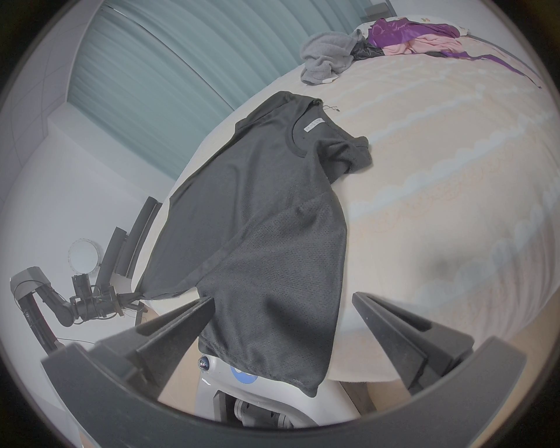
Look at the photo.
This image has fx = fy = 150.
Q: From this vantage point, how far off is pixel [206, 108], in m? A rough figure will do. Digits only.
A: 1.28
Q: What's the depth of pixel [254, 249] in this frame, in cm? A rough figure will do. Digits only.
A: 13
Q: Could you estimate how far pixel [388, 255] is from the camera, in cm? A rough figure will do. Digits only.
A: 8
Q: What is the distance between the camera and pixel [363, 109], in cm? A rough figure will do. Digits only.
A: 16
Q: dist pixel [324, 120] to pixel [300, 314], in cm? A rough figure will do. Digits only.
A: 24
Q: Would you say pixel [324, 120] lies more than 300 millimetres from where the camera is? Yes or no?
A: no
